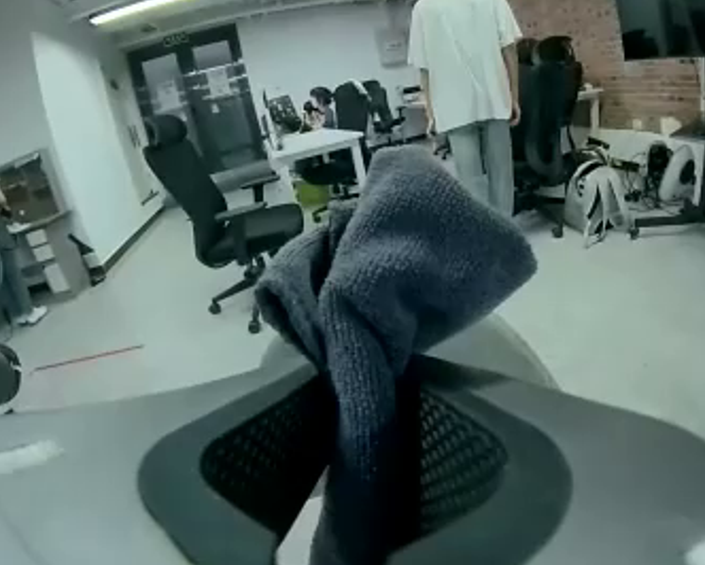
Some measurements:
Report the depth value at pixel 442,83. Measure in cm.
122.7 cm
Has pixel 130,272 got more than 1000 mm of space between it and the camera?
Yes
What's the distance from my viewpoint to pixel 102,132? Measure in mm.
2900 mm
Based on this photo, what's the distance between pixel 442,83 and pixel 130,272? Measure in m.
2.875 m
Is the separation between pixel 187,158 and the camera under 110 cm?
No
